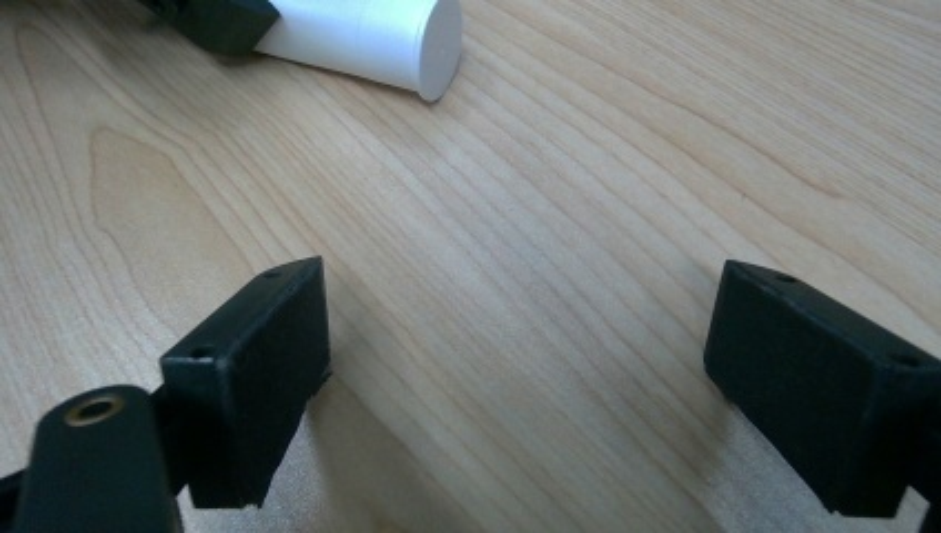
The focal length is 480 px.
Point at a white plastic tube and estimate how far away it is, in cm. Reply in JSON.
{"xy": [387, 41], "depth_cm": 11.8}
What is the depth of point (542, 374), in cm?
9.9
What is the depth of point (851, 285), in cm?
10.8
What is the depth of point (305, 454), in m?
0.09
